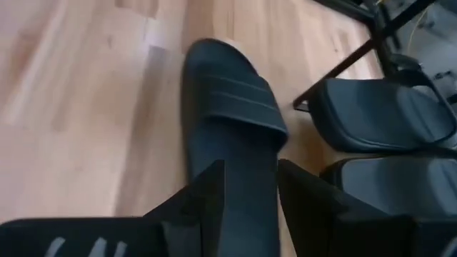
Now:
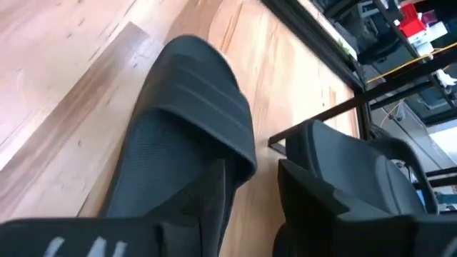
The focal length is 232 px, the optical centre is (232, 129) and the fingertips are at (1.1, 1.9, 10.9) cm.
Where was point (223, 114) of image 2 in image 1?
[252, 102]
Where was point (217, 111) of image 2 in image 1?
[247, 102]
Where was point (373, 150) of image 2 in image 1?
[391, 85]
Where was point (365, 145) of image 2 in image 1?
[383, 83]
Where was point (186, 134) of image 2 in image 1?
[228, 125]
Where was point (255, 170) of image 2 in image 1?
[287, 136]
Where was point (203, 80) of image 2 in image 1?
[228, 79]
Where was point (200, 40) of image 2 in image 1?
[212, 40]
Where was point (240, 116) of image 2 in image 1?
[266, 98]
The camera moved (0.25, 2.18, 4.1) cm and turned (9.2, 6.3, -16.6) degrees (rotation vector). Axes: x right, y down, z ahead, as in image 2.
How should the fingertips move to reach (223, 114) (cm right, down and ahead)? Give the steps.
Same point in image 1: (252, 102)
Lens distortion: small
With the camera's turn undone = (252, 102) rotated by (-9.2, -6.3, 16.6) degrees = (228, 142)
Disparity in y = 142 - 114 = 28 px
Pixels from centre = 142 - 129 = 13 px
Depth = (focal length * move down - pixels from centre * move ahead) / disparity = (232 * 2.18 - 13 * 4.1) / 28 = (505.76 - 53.3) / 28 = 452.46 / 28 = 16.2 cm
Right of the camera = (x - centre x) * depth / focal length = (223 - 232) * 16.2 / 232 = -0.6 cm
Down from the camera = (y - centre y) * depth / focal length = (114 - 129) * 16.2 / 232 = -1.0 cm
Offset = (right, down, depth) - fingertips = (-0.6, -1.0, 16.2) - (1.1, 1.9, 10.9) = (-1.7, -2.9, 5.3) cm
Is that point where the fingertips would close? no
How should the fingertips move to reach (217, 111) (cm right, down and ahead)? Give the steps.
Same point in image 1: (247, 102)
Lens distortion: small
With the camera's turn undone = (247, 102) rotated by (-9.2, -6.3, 16.6) degrees = (223, 141)
Disparity in y = 141 - 111 = 30 px
Pixels from centre = 141 - 129 = 12 px
Depth = (focal length * move down - pixels from centre * move ahead) / disparity = (232 * 2.18 - 12 * 4.1) / 30 = (505.76 - 49.2) / 30 = 456.56 / 30 = 15.2 cm
Right of the camera = (x - centre x) * depth / focal length = (217 - 232) * 15.2 / 232 = -1.0 cm
Down from the camera = (y - centre y) * depth / focal length = (111 - 129) * 15.2 / 232 = -1.2 cm
Offset = (right, down, depth) - fingertips = (-1.0, -1.2, 15.2) - (1.1, 1.9, 10.9) = (-2.1, -3.1, 4.3) cm
Is that point where the fingertips would close? no
